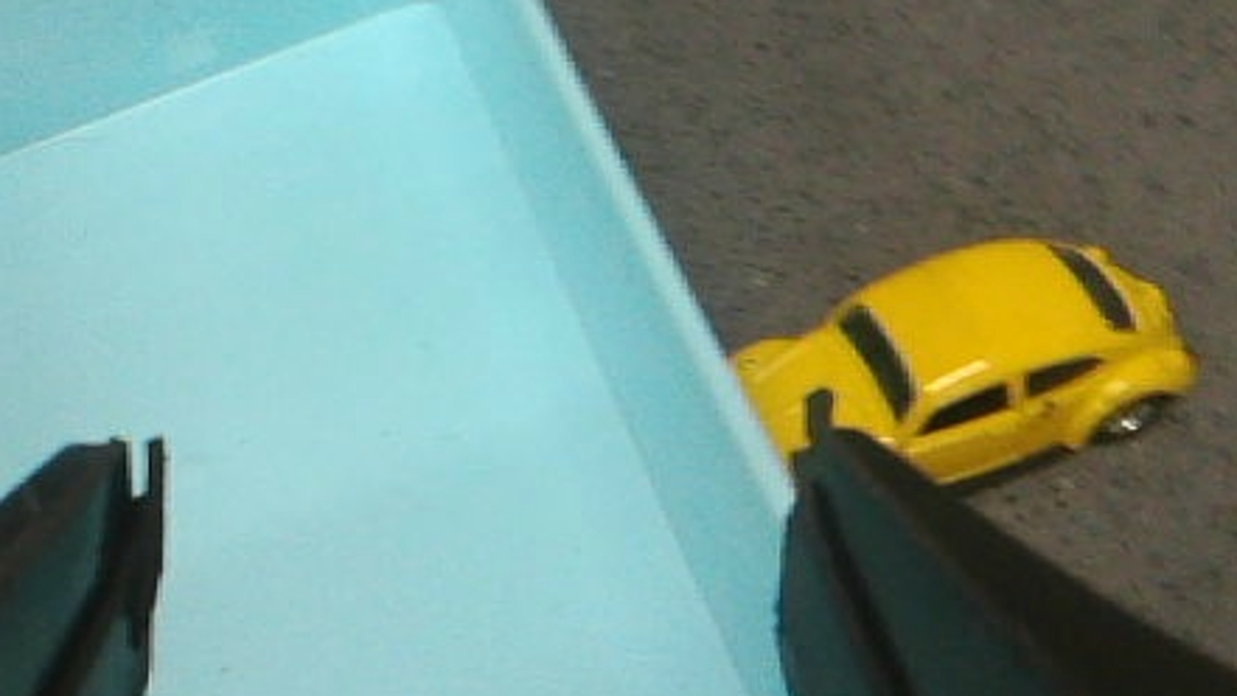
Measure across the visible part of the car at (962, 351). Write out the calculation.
True span ≈ 4.9 cm
Opposite edges: (937, 256), (994, 470)
Span in pixels = √((994 - 937)² + (470 - 256)²) = 221 px
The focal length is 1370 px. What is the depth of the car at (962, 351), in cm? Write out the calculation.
Distance = focal length · true span / span in pixels = 1370 · 4.9 / 221 = 30.4 cm
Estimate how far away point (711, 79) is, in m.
0.41
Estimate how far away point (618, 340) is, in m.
0.31
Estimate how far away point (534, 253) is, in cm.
37.9
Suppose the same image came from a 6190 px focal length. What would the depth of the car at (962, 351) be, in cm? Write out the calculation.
Distance = focal length · true span / span in pixels = 6190 · 4.9 / 221 = 137.2 cm
